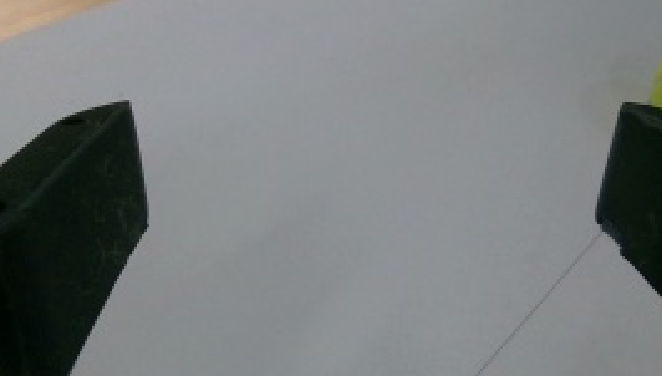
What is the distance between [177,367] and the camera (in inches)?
8.25

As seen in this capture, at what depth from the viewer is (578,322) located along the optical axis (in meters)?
0.245

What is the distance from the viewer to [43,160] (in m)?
0.075

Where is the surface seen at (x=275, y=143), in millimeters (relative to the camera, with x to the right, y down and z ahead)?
(-29, -24, 284)

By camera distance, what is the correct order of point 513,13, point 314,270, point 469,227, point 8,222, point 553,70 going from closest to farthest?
1. point 8,222
2. point 314,270
3. point 469,227
4. point 553,70
5. point 513,13

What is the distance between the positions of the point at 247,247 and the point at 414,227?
8.1cm

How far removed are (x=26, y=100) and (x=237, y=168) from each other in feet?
0.384

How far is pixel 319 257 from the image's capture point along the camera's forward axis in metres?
0.246

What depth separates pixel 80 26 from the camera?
320 mm

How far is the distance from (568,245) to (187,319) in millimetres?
186

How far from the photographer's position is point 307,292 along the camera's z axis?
0.773ft

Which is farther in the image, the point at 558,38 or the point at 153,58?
the point at 558,38

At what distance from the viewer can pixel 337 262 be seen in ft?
0.809

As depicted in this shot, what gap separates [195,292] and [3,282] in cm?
16.9

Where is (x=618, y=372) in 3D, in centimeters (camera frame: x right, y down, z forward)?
(12.5, 8.0, 23.3)

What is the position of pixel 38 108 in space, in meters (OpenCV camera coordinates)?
(-0.150, -0.041, 0.278)

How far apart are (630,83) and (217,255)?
11.73 inches

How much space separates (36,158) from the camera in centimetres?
7.7

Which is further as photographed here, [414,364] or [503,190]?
[503,190]

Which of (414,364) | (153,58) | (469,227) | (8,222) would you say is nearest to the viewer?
(8,222)

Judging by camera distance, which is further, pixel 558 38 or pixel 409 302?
pixel 558 38

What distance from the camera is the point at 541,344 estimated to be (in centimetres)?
23.6

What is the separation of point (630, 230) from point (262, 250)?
6.98 inches
